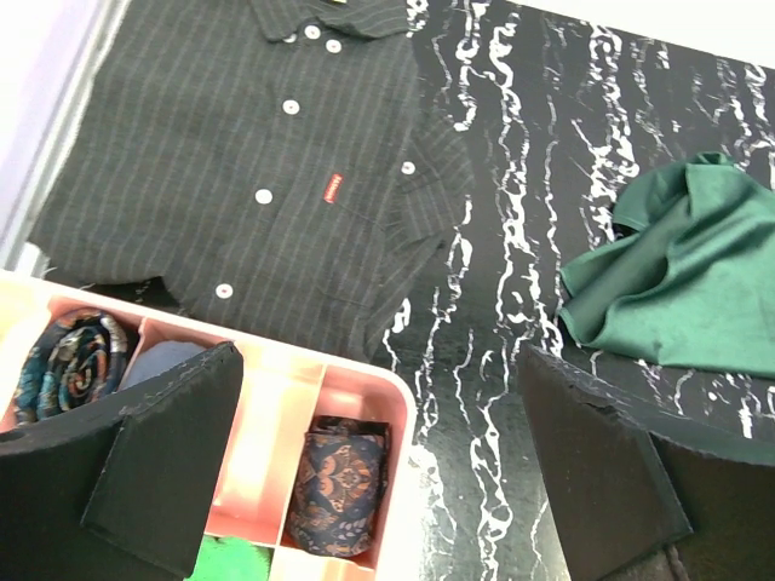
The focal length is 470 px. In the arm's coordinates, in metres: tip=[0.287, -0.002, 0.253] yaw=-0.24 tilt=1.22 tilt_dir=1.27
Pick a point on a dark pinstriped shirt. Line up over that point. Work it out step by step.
Dark pinstriped shirt: at (259, 164)
Where the gripper would land: (338, 412)
Offset right in the picture ≈ -0.073 m
Offset up in the picture ≈ 0.200 m
Picture right, in the arm's axes = (cos(yaw), sin(yaw)) = (cos(-0.24), sin(-0.24)) = (0.971, -0.238)
Picture up, in the arm's axes = (-sin(yaw), cos(yaw)) = (0.238, 0.971)
Move = offset right × picture right + offset up × picture up = -0.073 × (0.971, -0.238) + 0.200 × (0.238, 0.971) = (-0.023, 0.212) m
Target = tip + move = (0.287, -0.002) + (-0.023, 0.212) = (0.264, 0.210) m
Distance to move = √((-0.023)² + 0.212²) = 0.213 m
Lined up already (within 0.02 m)? 0.213 ≥ 0.02, so no
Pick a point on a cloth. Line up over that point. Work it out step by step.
Cloth: at (679, 295)
Where the gripper would land: (338, 412)
Offset right in the picture ≈ 0.335 m
Offset up in the picture ≈ 0.129 m
Picture right, in the arm's axes = (cos(yaw), sin(yaw)) = (cos(-0.24), sin(-0.24)) = (0.971, -0.238)
Picture up, in the arm's axes = (-sin(yaw), cos(yaw)) = (0.238, 0.971)
Move = offset right × picture right + offset up × picture up = 0.335 × (0.971, -0.238) + 0.129 × (0.238, 0.971) = (0.356, 0.046) m
Target = tip + move = (0.287, -0.002) + (0.356, 0.046) = (0.643, 0.044) m
Distance to move = √(0.356² + 0.046²) = 0.359 m
Lined up already (within 0.02 m)? 0.359 ≥ 0.02, so no
